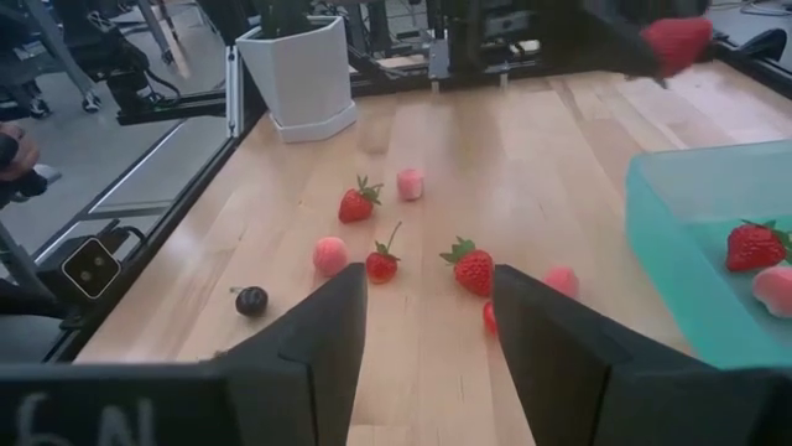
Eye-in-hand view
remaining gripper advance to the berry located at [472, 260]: 18.3 cm
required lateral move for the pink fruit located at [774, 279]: right
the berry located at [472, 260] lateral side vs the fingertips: right
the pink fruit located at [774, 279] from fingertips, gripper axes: 23.7 cm right, 7.0 cm down and 13.4 cm forward
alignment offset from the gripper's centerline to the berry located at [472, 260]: 4.8 cm right and 8.0 cm down
